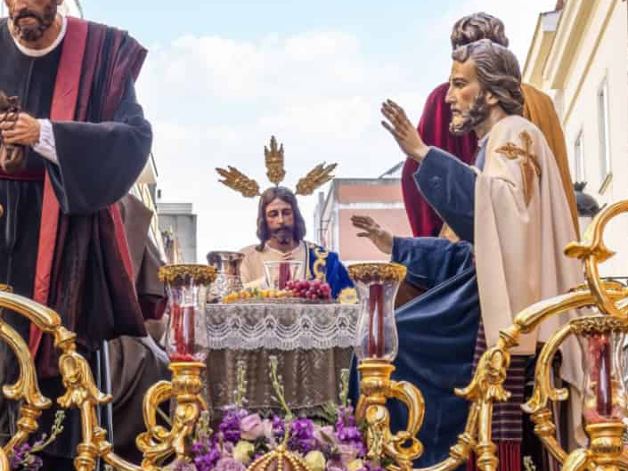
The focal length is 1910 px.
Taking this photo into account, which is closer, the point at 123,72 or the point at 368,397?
the point at 368,397

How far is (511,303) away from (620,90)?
1346 cm

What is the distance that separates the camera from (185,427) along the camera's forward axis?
6012 mm

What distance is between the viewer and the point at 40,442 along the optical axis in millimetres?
6349

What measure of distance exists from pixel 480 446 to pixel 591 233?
76 cm

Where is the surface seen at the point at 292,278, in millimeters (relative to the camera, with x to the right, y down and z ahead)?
(-79, 157, 7027)

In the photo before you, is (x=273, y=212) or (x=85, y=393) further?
(x=273, y=212)

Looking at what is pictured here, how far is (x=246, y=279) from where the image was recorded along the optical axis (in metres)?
7.15

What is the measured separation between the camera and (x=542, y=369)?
594 cm

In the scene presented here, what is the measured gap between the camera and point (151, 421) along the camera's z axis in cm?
601

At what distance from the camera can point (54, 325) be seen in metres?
6.22

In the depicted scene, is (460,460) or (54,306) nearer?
(460,460)

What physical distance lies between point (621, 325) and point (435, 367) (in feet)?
3.28

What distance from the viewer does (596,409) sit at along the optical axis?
603 cm

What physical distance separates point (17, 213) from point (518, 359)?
6.49ft

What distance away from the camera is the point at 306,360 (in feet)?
22.0

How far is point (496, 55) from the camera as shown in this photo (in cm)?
725

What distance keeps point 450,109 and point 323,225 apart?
0.70m

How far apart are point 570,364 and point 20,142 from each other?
216 cm

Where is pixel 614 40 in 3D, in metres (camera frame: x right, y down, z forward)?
(3.13, -2.03, 20.13)

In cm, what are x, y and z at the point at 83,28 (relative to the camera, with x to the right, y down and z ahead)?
(-90, -81, 750)
